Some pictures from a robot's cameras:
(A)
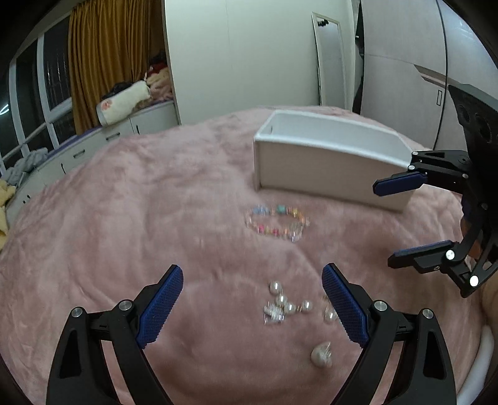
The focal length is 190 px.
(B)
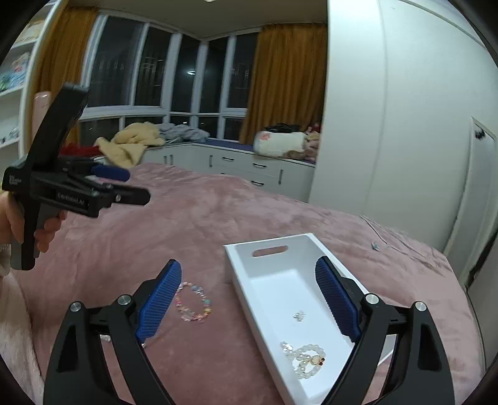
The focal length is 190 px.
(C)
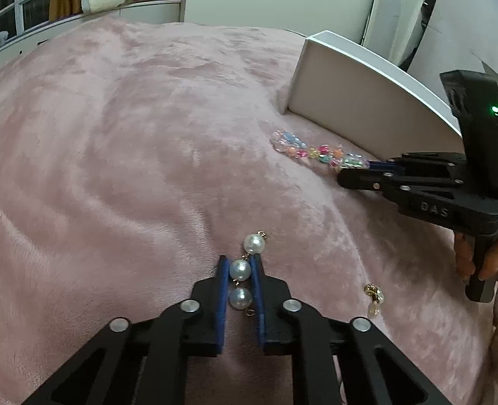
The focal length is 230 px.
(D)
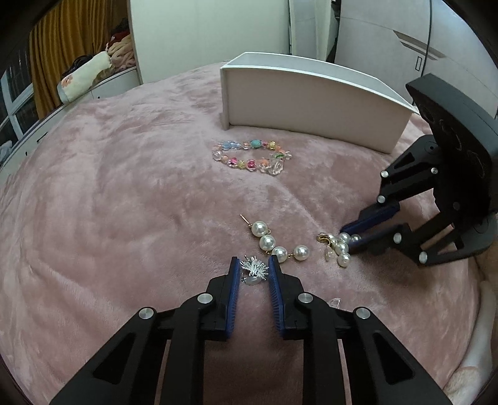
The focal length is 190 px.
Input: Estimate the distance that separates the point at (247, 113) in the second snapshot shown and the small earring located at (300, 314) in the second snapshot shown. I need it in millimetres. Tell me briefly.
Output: About 2258 mm, straight-line.
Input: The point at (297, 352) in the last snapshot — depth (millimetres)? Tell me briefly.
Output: I'd say 90 mm.
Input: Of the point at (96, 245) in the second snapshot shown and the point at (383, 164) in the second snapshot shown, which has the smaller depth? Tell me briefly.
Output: Looks like the point at (96, 245) in the second snapshot shown.
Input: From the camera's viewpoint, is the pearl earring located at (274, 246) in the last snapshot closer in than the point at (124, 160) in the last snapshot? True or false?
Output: true
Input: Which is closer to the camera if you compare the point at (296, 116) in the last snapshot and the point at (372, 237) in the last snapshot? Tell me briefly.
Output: Looks like the point at (372, 237) in the last snapshot.
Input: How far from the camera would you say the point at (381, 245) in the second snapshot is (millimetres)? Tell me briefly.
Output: 497 mm from the camera.
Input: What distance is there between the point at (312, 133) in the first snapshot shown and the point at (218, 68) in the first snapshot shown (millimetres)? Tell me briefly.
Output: Roughly 1006 mm in a straight line.
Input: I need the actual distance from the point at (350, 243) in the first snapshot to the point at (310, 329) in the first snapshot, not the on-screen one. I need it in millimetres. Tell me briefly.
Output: Roughly 130 mm in a straight line.
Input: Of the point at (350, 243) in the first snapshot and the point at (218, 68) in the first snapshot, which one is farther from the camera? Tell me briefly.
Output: the point at (218, 68) in the first snapshot
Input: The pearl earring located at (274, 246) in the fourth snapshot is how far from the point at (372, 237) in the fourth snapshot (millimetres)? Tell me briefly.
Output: ~84 mm
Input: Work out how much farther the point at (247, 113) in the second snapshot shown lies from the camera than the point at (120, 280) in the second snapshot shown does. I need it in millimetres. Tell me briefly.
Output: That's about 1830 mm.
